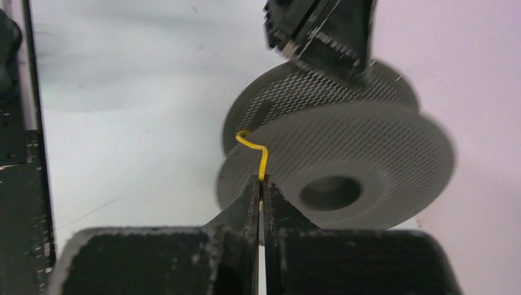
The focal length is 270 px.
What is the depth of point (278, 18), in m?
0.160
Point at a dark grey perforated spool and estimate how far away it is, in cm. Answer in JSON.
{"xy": [366, 141], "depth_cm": 17.9}
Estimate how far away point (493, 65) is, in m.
0.513
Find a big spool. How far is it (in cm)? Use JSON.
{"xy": [360, 161], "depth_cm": 19.3}
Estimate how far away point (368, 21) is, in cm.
17.6
